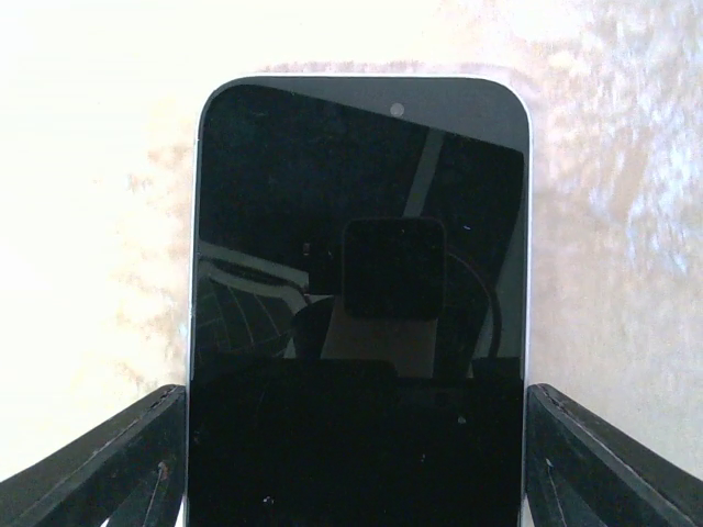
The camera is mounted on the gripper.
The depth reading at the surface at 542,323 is ninety-six millimetres.
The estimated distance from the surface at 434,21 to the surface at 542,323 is seventy-four millimetres.
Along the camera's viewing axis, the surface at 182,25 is one hundred two millimetres out.
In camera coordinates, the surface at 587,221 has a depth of ninety-six millimetres.
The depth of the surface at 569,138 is ninety-seven millimetres.
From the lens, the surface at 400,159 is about ninety-three millimetres away.
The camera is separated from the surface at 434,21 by ninety-nine millimetres.
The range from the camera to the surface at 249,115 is ninety-four millimetres.
